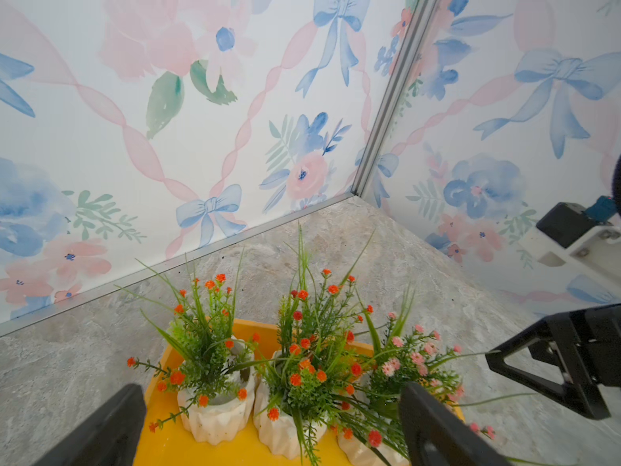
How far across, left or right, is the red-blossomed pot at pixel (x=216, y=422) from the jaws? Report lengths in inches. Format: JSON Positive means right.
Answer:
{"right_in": -2.3}
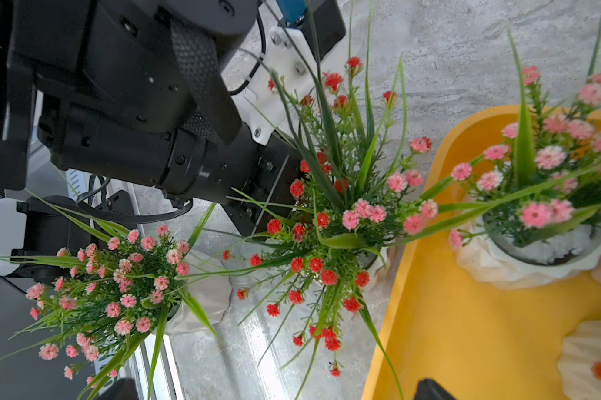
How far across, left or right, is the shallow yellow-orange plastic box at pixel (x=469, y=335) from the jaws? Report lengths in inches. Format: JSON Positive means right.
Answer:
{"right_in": 6.6}
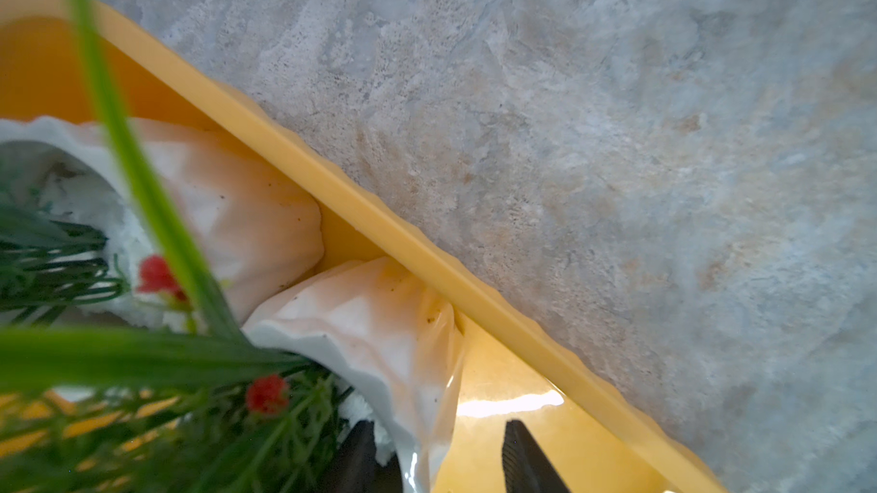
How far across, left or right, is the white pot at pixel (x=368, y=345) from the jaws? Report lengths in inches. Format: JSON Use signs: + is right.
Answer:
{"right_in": -0.8}
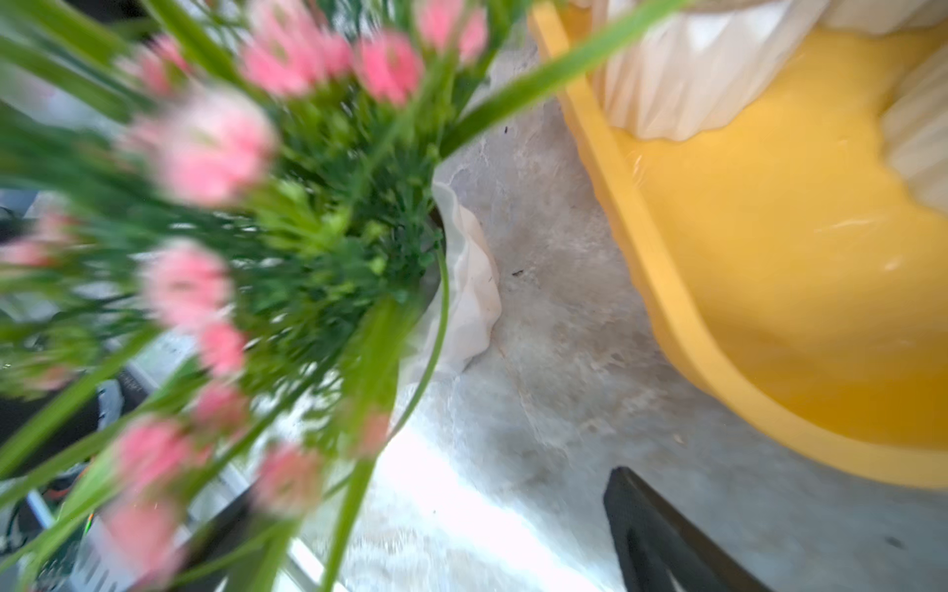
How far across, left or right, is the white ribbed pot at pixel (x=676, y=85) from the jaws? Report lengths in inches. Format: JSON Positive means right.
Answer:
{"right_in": 4.1}
